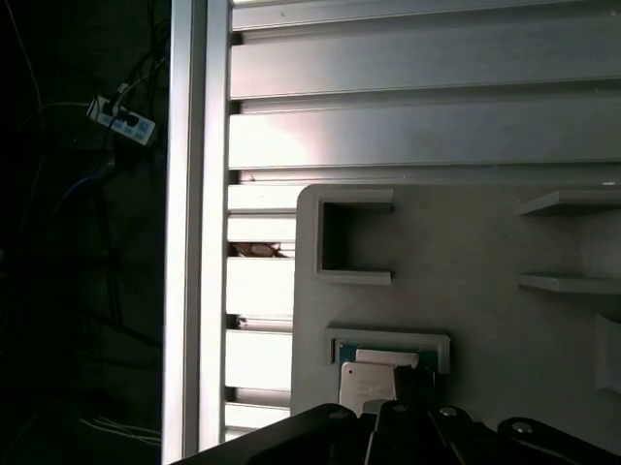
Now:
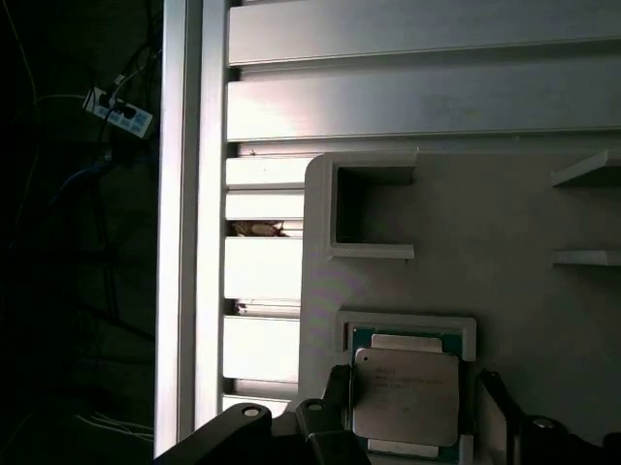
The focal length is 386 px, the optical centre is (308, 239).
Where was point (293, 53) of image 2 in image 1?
[289, 89]
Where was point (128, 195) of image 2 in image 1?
[131, 201]
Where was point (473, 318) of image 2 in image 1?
[447, 335]
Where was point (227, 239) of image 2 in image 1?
[229, 259]
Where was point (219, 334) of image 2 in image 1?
[222, 347]
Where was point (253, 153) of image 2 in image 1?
[253, 179]
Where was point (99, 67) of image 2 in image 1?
[103, 76]
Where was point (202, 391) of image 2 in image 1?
[205, 399]
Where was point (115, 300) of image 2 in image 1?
[118, 305]
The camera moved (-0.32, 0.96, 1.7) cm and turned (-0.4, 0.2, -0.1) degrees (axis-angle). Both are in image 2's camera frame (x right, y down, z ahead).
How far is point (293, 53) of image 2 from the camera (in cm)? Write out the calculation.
Match in image 1: (289, 89)
Lens distortion: small
With the camera's turn undone = (289, 89) rotated by (0.4, -0.2, 0.1) degrees = (288, 86)
Disparity in y = 86 - 53 = 33 px
Pixels from centre = 86 - 239 = -153 px
Depth = (focal length * move down - pixels from centre * move ahead) / disparity = (386 * 0.96 - (-153) * 1.7) / 33 = (370.56 - (-260.1)) / 33 = 630.66 / 33 = 19.1 cm
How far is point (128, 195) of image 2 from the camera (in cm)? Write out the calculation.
Match in image 1: (131, 201)
Lens distortion: small
With the camera's turn undone = (131, 201) rotated by (0.4, -0.2, 0.1) degrees = (129, 198)
Disparity in y = 198 - 195 = 3 px, too small to triangulate
Depth: about 114.8 cm
